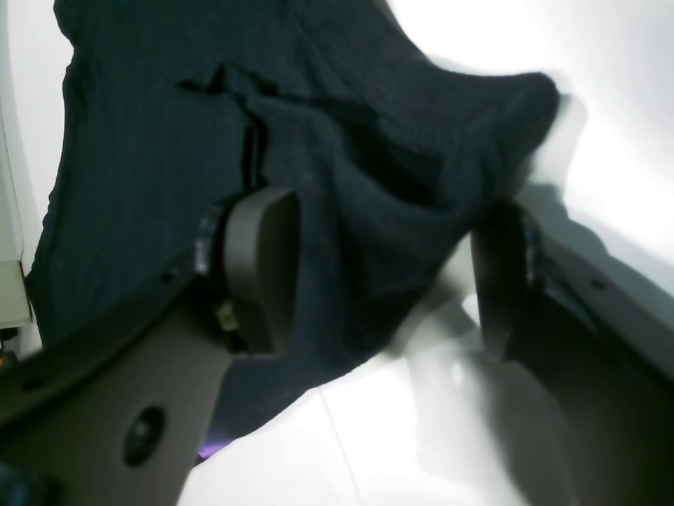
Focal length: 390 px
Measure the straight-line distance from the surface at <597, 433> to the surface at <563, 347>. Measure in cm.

1.5 cm

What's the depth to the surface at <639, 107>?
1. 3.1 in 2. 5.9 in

1

